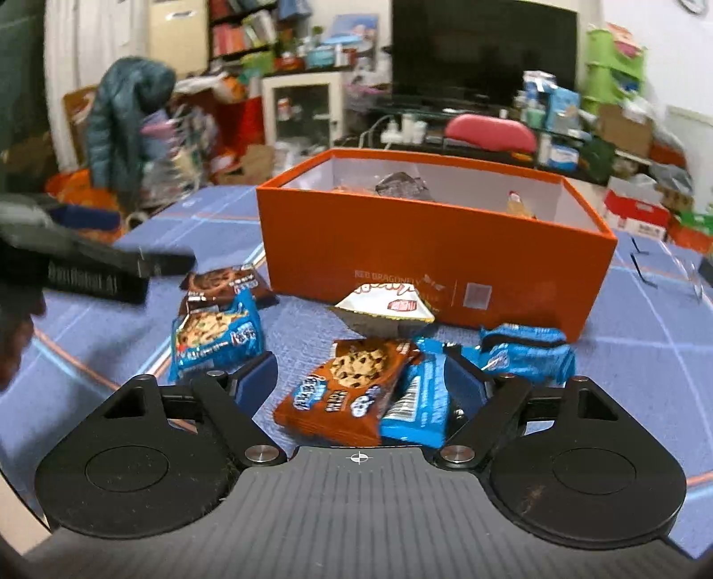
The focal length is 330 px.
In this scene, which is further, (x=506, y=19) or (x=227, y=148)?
(x=227, y=148)

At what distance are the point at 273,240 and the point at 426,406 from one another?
0.608 feet

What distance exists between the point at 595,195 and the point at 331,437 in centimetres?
162.1

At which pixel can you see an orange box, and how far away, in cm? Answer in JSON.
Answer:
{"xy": [428, 258], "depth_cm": 24.3}

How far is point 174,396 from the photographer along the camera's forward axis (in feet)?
0.253

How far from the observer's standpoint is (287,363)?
0.781 feet

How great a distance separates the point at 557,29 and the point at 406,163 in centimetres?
165.1

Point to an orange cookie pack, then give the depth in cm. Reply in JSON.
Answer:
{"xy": [348, 392], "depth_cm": 17.3}

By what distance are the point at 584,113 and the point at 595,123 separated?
9.8 centimetres

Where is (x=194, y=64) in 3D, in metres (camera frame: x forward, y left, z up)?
(1.758, 1.188, 1.513)

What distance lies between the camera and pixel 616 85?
3.828 ft

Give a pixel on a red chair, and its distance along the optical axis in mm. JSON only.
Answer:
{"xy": [490, 132], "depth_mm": 938}

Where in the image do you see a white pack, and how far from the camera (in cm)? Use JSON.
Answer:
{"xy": [388, 312], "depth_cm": 20.4}

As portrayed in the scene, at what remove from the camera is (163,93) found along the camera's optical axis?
1108 mm

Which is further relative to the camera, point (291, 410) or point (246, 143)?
point (246, 143)

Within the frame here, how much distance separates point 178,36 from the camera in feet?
5.124

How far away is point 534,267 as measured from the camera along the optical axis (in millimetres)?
220

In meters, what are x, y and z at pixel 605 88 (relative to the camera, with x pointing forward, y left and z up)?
(1.209, -1.307, 1.030)

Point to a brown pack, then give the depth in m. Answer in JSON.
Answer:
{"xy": [223, 285], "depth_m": 0.288}

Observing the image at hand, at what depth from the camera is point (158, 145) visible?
3.756ft

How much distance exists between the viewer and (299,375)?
0.750ft

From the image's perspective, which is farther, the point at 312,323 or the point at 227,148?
the point at 227,148
